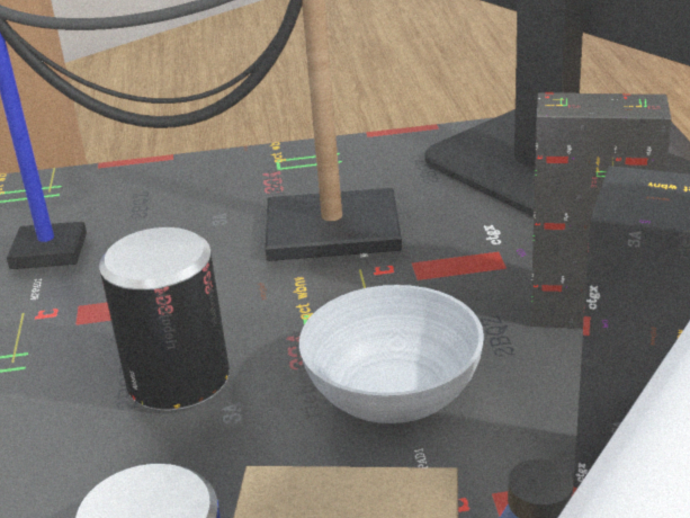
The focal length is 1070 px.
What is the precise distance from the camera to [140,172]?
106.9 cm

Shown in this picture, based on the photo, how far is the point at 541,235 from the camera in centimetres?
76.4

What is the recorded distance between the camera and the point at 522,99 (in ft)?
3.20

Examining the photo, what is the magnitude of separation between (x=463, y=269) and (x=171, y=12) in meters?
0.31

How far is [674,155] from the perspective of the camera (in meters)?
1.00

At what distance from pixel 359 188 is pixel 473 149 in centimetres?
12.3

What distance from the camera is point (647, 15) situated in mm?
861

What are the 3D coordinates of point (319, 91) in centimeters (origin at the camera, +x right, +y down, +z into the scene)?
(-2.1, -13.5, 86.9)

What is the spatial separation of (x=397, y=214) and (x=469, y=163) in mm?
102

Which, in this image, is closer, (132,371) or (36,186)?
(132,371)

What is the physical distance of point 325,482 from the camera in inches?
23.31

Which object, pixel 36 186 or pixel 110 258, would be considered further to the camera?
pixel 36 186

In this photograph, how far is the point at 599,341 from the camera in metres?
0.58

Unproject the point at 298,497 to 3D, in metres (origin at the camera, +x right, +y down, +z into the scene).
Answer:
(-0.025, 0.129, 0.584)

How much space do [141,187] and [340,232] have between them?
23.5 centimetres

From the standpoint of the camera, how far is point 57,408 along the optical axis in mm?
766
